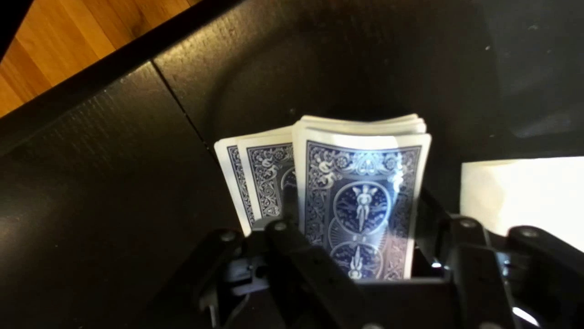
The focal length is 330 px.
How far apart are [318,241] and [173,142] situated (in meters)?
0.10

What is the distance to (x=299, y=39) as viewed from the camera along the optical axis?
0.515ft

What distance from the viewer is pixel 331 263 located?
94 millimetres

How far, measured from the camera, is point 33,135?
0.20 m

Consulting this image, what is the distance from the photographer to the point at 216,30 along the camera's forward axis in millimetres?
161

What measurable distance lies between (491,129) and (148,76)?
6.86 inches

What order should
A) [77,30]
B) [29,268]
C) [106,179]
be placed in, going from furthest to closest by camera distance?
[77,30] > [29,268] > [106,179]

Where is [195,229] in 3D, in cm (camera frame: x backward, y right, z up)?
(-21.1, -6.3, -4.0)

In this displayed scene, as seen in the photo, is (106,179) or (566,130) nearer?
(566,130)

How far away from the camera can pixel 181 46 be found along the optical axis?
0.545ft

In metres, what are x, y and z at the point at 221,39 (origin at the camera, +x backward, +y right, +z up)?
(-0.162, -0.035, 0.061)

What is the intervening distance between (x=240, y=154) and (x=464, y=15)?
0.12 metres

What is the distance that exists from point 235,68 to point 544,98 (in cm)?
14.5

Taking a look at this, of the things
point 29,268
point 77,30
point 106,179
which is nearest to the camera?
point 106,179

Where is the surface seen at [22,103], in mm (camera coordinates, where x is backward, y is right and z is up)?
(-1084, -882, 205)

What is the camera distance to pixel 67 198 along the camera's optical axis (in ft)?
0.71

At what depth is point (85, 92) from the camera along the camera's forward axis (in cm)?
19.1

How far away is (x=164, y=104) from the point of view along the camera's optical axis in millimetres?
180

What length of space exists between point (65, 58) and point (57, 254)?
99.4 centimetres

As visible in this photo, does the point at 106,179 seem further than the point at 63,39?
No

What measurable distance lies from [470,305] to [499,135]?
0.11 meters

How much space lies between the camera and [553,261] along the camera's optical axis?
0.10m

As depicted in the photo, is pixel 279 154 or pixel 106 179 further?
pixel 106 179
